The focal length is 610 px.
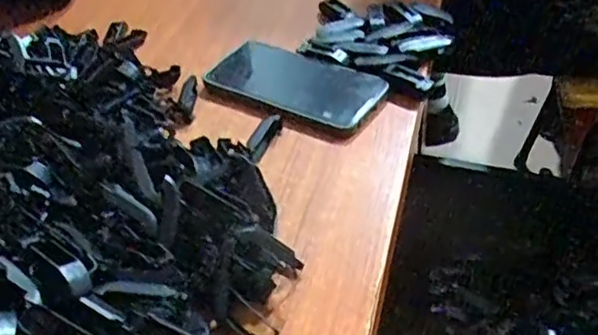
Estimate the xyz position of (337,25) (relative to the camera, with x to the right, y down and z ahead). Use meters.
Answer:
(0.039, -0.144, 0.619)

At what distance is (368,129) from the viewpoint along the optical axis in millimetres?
506

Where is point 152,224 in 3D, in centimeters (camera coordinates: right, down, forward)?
(-9.4, 3.7, 39.4)

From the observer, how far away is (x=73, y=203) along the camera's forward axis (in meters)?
0.40

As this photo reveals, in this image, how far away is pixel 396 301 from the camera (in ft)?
2.79

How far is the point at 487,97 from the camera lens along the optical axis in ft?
4.42

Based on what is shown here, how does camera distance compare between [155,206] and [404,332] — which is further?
[404,332]

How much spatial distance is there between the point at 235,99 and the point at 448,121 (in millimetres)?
919

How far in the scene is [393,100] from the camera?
0.54 m

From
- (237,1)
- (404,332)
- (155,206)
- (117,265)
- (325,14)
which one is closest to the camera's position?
(117,265)

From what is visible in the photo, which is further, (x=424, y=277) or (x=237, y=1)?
(x=424, y=277)

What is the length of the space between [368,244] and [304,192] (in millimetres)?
69

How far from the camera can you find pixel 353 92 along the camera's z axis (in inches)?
21.26

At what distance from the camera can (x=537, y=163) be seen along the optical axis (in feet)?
4.40

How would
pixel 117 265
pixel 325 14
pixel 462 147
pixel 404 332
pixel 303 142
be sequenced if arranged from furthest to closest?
pixel 462 147 → pixel 404 332 → pixel 325 14 → pixel 303 142 → pixel 117 265

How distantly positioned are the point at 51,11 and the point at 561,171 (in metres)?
1.08

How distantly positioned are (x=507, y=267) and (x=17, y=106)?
25.89 inches

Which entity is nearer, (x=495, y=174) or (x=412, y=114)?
(x=412, y=114)

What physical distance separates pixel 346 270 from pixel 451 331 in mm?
470

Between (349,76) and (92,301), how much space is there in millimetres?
309

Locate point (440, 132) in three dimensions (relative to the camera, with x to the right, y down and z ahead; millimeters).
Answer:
(325, -80, 1405)

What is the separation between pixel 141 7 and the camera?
2.408 feet

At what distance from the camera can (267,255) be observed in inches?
15.17
